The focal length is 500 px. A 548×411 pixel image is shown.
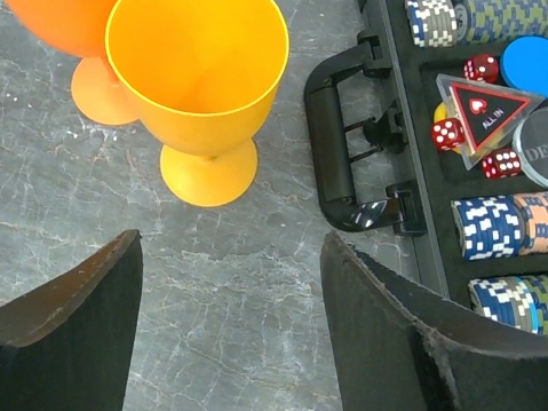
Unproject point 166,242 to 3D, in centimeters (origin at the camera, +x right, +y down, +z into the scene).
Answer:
(-7.9, 2.6, 35.9)

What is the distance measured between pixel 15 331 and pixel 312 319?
0.296 metres

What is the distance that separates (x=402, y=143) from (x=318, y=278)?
0.112 m

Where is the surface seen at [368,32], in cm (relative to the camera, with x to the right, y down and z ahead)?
(7.0, -12.8, 36.6)

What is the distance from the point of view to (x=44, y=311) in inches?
3.28

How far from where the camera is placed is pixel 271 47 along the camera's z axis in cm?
24.6

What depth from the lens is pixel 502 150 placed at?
34.1 centimetres

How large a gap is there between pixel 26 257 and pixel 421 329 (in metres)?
0.337

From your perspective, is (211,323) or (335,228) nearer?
(211,323)

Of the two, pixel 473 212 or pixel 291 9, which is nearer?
pixel 473 212

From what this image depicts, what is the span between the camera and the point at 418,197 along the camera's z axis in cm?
33.4

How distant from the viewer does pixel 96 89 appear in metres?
0.381

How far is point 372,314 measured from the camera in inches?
3.82

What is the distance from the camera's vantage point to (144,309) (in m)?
0.346

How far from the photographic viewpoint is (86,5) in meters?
0.238

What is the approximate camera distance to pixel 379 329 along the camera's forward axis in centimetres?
9.3

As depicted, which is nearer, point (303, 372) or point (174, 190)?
point (303, 372)

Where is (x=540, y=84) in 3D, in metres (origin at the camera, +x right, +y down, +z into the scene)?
(0.186, -0.085, 0.355)

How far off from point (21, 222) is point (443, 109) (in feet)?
1.039

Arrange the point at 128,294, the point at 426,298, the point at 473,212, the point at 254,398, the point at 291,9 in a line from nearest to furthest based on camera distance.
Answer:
the point at 426,298 → the point at 128,294 → the point at 473,212 → the point at 254,398 → the point at 291,9

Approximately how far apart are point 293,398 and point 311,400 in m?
0.012

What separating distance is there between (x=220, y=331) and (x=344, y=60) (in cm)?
21.9

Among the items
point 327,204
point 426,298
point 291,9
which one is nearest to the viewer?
point 426,298
